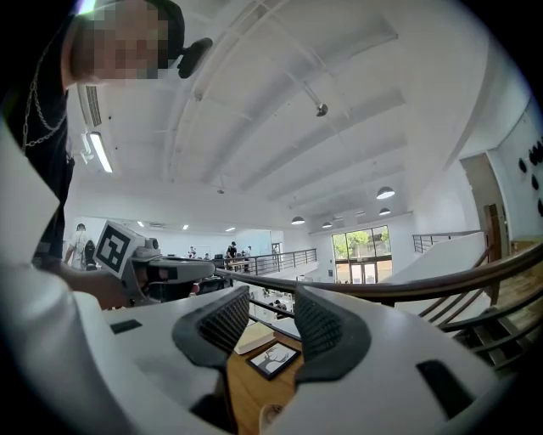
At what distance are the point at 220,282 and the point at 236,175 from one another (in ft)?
12.431

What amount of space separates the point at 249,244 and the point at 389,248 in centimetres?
662.5

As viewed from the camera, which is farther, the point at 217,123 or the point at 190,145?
the point at 190,145

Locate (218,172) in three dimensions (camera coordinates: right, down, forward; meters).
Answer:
(-1.504, -1.360, 3.343)

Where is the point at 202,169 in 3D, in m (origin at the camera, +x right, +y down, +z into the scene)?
(-2.044, -1.521, 3.365)

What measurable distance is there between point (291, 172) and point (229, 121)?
100.95 inches

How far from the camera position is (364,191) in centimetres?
481.2

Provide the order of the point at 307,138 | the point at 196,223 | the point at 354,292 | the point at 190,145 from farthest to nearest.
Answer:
1. the point at 196,223
2. the point at 307,138
3. the point at 190,145
4. the point at 354,292

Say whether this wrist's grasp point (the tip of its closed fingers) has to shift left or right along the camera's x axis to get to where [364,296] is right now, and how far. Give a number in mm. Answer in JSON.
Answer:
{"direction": "right", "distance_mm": 418}

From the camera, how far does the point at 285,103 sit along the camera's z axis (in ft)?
5.466

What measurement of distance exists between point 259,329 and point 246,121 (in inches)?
119.46

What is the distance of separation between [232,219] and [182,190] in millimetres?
1989

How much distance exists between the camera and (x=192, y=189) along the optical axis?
12.517ft

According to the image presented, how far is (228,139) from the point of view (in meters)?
2.527

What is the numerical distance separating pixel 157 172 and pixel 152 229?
3906 millimetres

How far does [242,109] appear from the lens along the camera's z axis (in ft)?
6.113

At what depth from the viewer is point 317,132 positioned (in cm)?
256.5

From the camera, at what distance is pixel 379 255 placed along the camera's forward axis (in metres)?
5.029

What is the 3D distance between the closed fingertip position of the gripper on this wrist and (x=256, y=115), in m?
2.845

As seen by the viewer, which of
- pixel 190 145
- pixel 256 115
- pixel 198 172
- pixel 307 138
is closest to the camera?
pixel 256 115

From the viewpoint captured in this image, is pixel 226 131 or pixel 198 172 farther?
pixel 198 172

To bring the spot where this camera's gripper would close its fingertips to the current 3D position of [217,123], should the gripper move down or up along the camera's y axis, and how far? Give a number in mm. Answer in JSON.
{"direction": "up", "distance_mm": 1969}

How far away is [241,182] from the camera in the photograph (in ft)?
14.855

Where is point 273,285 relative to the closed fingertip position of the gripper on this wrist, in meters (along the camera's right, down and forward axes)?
(0.019, 0.383, 0.719)

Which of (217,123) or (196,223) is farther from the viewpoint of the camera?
(196,223)

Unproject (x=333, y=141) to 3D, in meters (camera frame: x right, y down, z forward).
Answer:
(1.535, -2.002, 2.748)

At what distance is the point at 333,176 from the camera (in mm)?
4104
